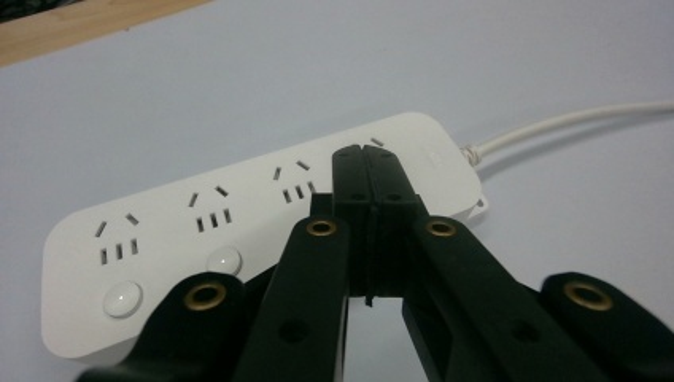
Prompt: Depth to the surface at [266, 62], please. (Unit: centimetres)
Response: Relative to the camera, the surface at [266, 62] sits at a depth of 26.9 cm.

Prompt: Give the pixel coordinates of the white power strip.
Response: [182, 231]

